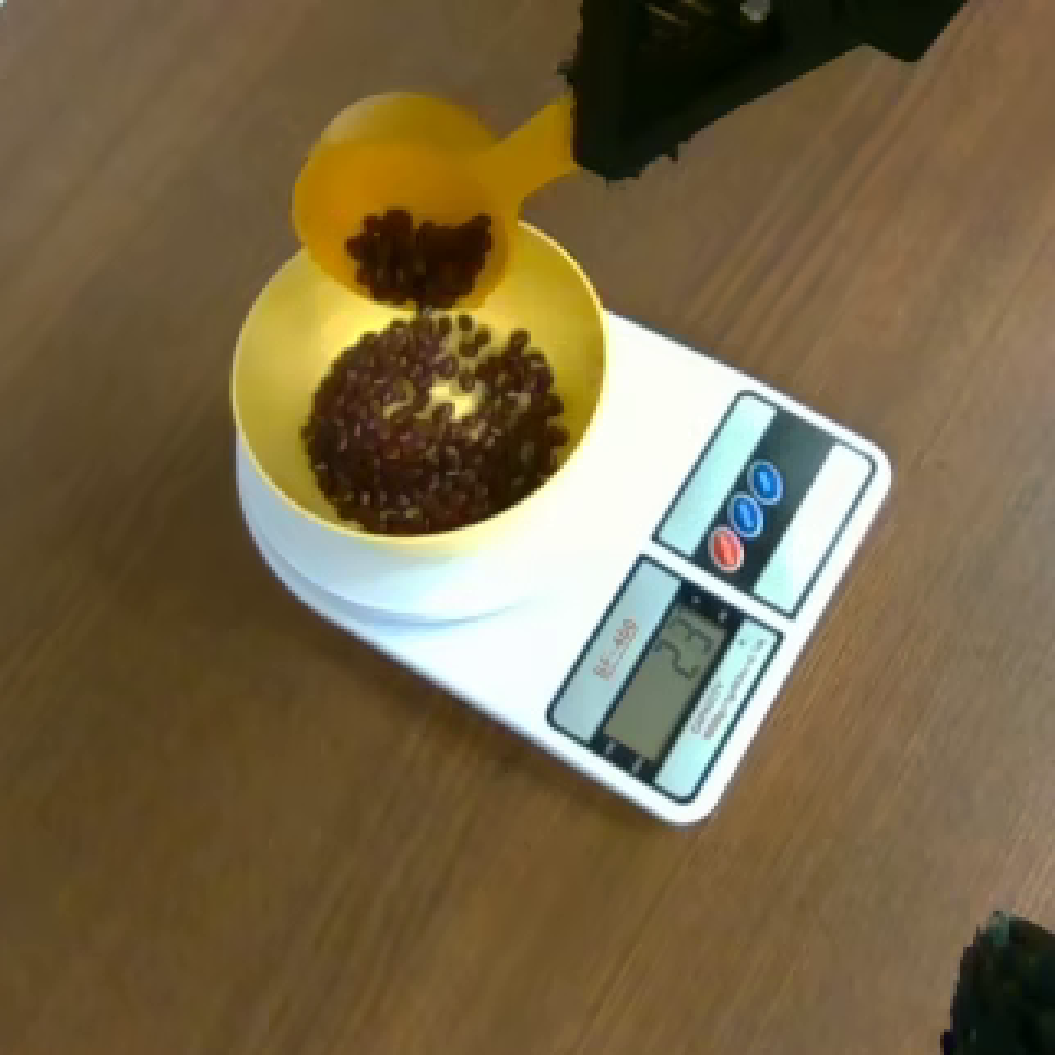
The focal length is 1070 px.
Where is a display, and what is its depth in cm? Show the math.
Pixel: (679, 660)
Edge pixels: (630, 746), (703, 618)
Size in the image = √((703 − 630)² + (746 − 618)²) = 147 px
Real size ≈ 5.1 cm
Distance from the camera = focal length × real size ÷ size in the image = 1070 × 5.1 ÷ 147 = 37.1 cm
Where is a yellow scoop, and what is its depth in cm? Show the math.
Pixel: (407, 152)
Edge pixels: (293, 195), (522, 200)
Size in the image = √((522 − 293)² + (200 − 195)²) = 229 px
Real size ≈ 6.5 cm
Distance from the camera = focal length × real size ÷ size in the image = 1070 × 6.5 ÷ 229 = 30.4 cm
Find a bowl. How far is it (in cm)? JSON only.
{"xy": [306, 316], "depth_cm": 36.0}
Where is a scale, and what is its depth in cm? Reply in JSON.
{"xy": [614, 633], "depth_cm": 36.0}
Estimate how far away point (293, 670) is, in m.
0.393
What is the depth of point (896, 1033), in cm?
33.2
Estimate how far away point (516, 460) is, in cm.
36.1
